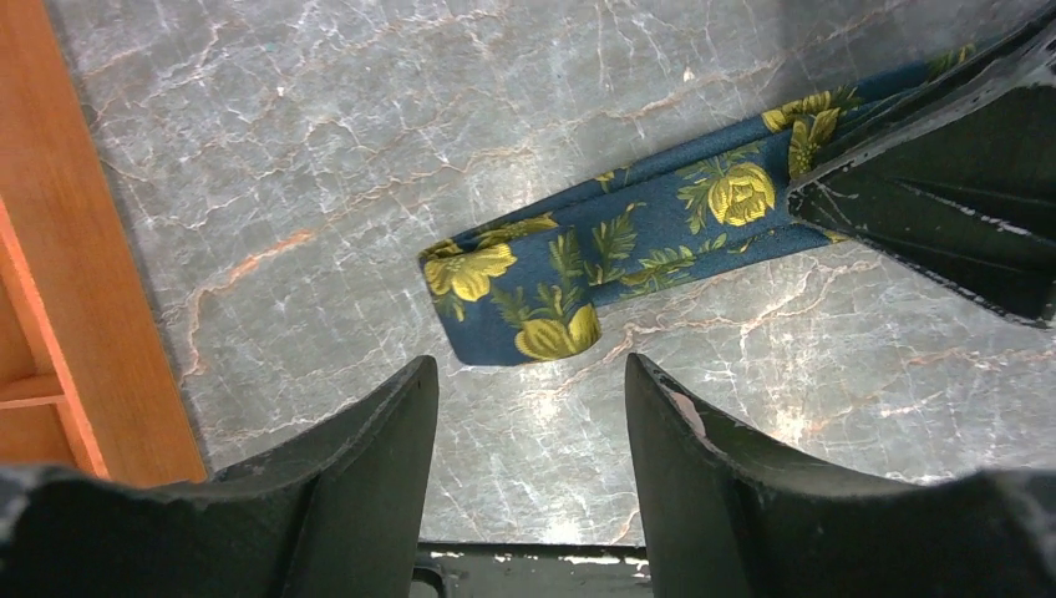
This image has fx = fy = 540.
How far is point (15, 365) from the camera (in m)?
0.29
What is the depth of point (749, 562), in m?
0.06
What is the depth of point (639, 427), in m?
0.12
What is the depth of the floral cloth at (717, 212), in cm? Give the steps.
Physical size ≈ 5.3 cm
Endpoints: (689, 142), (740, 266)
Apparent size = √((740 - 689)² + (266 - 142)²) = 134 px
Depth = focal length × physical size / apparent size = 540 × 5.3 / 134 = 21.4 cm
